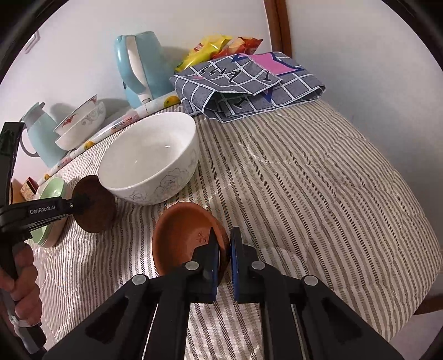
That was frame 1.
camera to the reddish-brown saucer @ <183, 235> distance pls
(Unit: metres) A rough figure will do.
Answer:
0.13 m
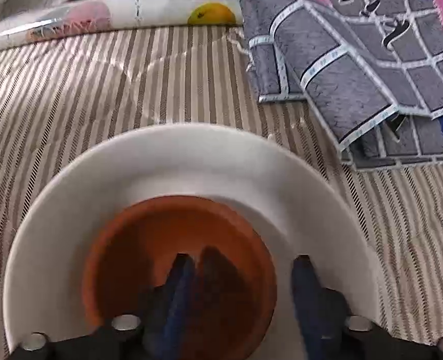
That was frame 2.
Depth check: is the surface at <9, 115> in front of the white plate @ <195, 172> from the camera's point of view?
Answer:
no
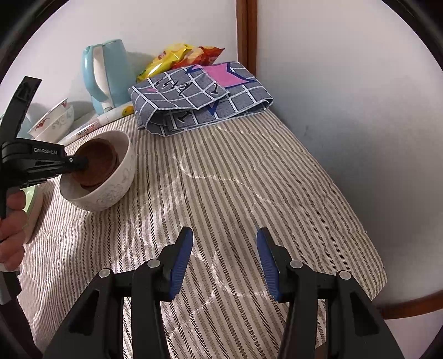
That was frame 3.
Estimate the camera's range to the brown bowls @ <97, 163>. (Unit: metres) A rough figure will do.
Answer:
0.18 m
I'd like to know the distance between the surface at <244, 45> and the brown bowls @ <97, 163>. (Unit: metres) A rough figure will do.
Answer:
0.56 m
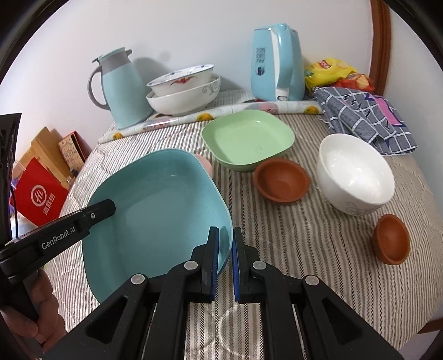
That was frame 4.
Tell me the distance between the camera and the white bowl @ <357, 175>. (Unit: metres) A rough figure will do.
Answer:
0.20 m
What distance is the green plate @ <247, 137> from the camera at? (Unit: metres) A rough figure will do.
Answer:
0.31 m
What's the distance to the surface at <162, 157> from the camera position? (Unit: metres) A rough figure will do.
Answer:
0.17 m
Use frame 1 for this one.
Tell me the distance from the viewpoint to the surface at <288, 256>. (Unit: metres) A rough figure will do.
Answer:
0.13 m
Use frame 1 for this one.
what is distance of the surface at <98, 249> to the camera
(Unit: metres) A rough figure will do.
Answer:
0.16 m
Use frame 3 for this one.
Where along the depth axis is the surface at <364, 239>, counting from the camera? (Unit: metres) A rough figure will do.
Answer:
0.16 m
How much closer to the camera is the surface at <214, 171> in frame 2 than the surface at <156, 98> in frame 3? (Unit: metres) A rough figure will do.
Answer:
0.14 m
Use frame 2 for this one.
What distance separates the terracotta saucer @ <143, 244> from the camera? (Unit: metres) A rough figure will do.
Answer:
0.12 m
